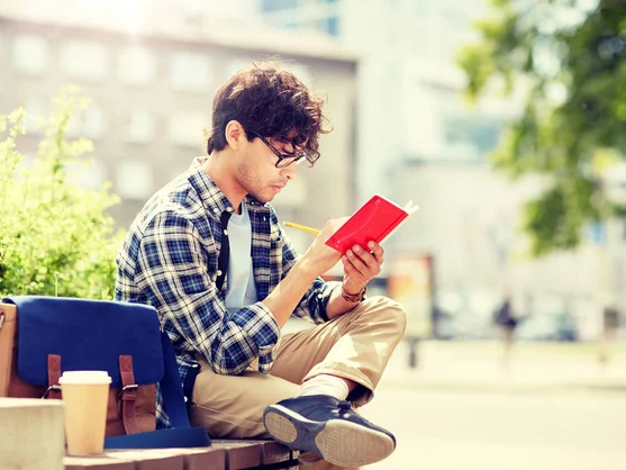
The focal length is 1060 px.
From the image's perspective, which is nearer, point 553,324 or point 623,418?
point 623,418

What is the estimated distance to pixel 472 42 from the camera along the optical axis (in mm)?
17568

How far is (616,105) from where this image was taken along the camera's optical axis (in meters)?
15.5

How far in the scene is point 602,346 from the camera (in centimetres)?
2731

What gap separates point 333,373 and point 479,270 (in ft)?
210

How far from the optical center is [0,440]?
217cm

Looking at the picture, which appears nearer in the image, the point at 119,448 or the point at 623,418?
the point at 119,448

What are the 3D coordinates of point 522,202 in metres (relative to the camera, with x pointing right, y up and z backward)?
(3.72, 0.57, -18.94)

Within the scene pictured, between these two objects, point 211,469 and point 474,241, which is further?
point 474,241

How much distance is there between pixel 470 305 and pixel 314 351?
2475 inches

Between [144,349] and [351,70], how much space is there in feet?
177

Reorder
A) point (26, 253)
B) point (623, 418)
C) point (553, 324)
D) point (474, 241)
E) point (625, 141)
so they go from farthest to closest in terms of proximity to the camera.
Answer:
point (474, 241)
point (553, 324)
point (625, 141)
point (623, 418)
point (26, 253)

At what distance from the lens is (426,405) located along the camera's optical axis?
13707mm

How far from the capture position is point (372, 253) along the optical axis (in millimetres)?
3402

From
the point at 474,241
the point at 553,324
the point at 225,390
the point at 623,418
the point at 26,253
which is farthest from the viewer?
the point at 474,241

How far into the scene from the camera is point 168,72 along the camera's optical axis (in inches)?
2088

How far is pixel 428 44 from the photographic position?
7588cm

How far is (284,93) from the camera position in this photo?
335 cm

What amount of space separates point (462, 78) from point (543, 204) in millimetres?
2680

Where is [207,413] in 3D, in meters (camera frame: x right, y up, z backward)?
(-0.32, -0.53, -3.17)

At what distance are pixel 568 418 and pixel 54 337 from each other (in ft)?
32.3

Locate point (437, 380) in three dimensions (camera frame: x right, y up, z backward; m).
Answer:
(2.34, -2.73, -19.94)

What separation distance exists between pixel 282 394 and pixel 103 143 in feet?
164
